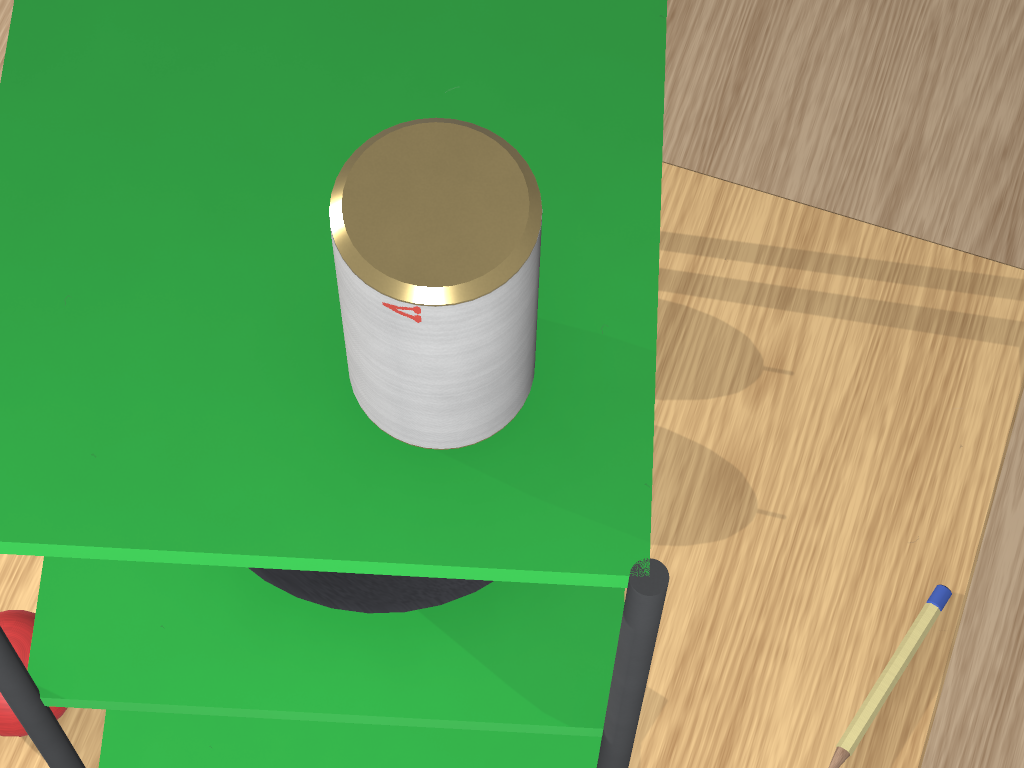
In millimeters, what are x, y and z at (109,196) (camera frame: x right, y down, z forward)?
(-148, -69, 851)

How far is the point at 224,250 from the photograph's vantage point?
842 mm

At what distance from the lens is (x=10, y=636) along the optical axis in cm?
131.9

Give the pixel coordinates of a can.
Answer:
(438, 280)

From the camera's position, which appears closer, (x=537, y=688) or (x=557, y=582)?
(x=557, y=582)

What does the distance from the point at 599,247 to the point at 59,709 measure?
2.016 feet

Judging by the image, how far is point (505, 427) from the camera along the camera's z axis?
32.07 inches

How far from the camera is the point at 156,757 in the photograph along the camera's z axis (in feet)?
3.779

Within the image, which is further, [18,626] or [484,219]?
[18,626]

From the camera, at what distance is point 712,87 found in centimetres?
250.3

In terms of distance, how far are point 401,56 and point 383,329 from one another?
0.184m

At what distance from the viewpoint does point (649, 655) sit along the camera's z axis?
2.808 ft

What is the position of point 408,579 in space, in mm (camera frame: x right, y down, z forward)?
(-44, 83, 976)

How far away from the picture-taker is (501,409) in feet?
2.602

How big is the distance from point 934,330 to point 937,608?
0.191 meters

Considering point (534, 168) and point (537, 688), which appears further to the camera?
point (537, 688)

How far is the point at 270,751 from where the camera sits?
1.154 m

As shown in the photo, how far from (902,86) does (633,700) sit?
1.706 m
